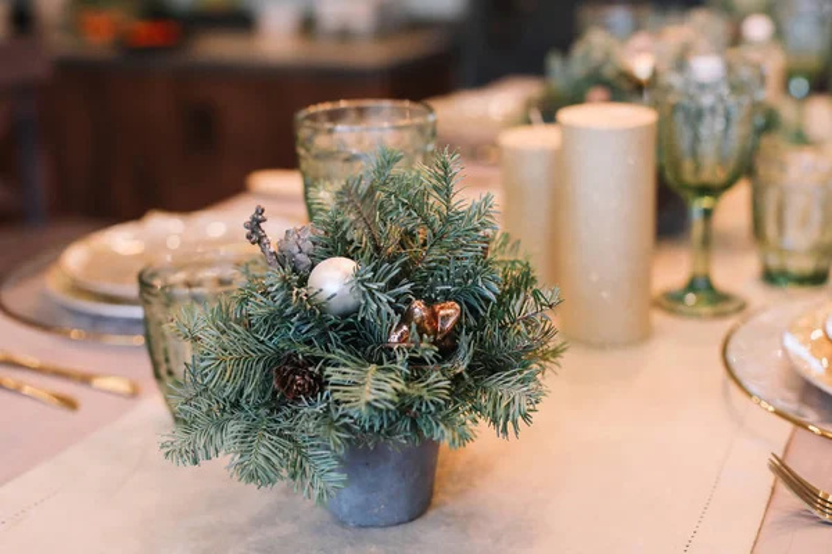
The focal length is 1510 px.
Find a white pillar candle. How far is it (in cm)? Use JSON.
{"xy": [605, 220], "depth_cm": 104.2}
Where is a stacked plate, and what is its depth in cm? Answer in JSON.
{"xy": [132, 251], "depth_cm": 122.9}
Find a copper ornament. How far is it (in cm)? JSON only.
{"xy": [427, 323], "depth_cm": 78.5}
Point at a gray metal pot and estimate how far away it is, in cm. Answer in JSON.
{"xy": [386, 485], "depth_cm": 81.8}
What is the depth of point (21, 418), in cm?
96.1
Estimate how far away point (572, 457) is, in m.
0.904
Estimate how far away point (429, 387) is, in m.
0.765
